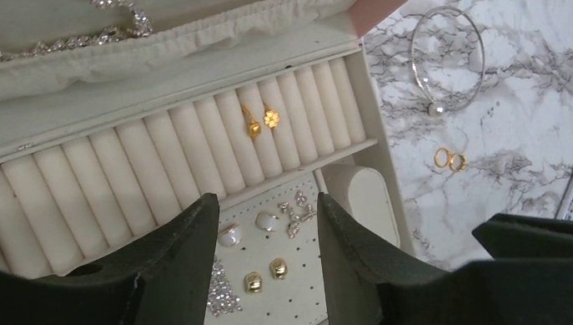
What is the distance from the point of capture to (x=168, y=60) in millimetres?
154

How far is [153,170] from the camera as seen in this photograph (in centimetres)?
18.6

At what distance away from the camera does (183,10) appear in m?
0.14

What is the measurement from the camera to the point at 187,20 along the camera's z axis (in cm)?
14.7

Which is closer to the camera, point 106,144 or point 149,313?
point 149,313

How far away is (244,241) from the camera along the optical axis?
21.3cm

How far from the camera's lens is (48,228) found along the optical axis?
16.8cm

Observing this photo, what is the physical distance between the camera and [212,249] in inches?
5.12

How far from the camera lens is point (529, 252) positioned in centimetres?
21.8

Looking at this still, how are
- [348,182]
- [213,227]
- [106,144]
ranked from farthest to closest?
[348,182], [106,144], [213,227]

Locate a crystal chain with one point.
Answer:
[103, 38]

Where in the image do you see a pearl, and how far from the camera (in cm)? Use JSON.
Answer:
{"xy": [449, 59], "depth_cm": 37.9}

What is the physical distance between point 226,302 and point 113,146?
10.6 centimetres

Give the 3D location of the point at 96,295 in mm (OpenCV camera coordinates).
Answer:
(-26, 18, 50)

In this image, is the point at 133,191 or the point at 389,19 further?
the point at 389,19

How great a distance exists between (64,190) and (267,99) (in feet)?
0.39

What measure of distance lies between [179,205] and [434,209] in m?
0.29

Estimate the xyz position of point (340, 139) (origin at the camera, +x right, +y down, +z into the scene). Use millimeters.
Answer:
(36, -15, 243)

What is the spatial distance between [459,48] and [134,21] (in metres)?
0.36
